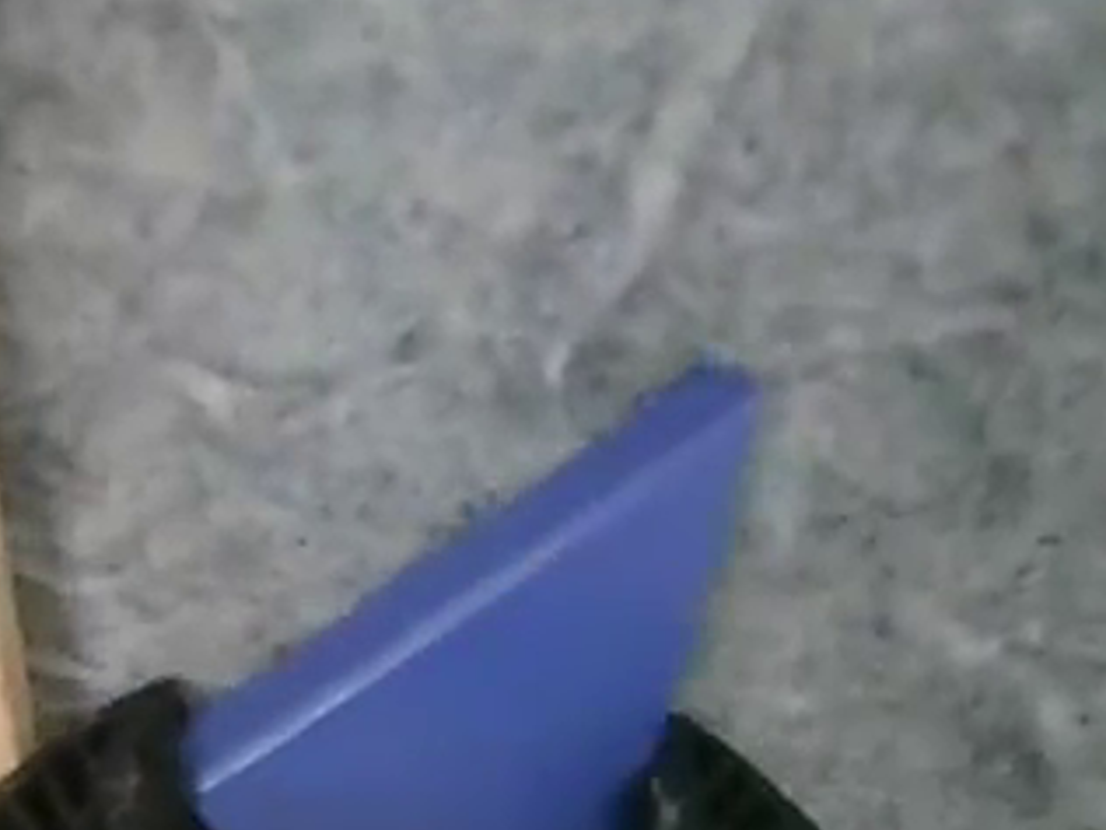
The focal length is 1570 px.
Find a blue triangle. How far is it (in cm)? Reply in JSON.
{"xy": [418, 782], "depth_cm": 11.5}
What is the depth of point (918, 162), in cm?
10.5
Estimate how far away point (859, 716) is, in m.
0.122
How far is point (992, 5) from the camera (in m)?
0.101
